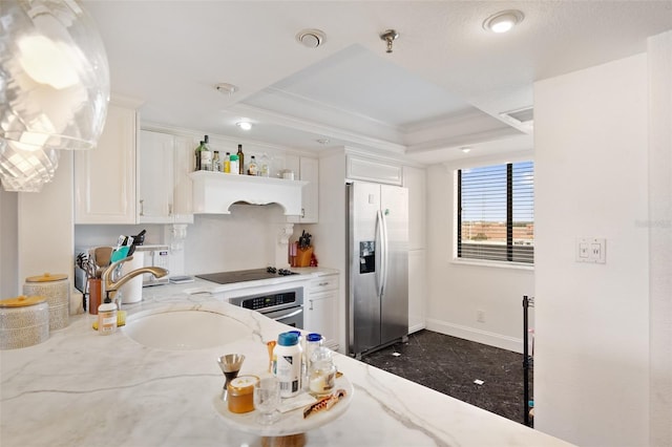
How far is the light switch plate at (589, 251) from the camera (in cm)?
168.8
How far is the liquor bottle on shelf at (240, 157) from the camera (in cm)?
308.4
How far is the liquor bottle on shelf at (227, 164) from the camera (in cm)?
290.8
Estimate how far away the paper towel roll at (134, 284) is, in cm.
199.1
